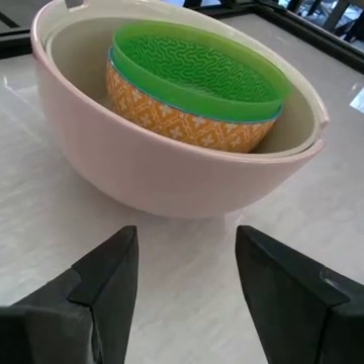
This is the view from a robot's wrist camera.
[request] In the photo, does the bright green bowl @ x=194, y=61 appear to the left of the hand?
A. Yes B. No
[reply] B
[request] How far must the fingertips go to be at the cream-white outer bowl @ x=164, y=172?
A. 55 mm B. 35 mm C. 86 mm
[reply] A
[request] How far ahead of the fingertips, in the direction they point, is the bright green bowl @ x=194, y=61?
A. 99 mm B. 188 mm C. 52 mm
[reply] B
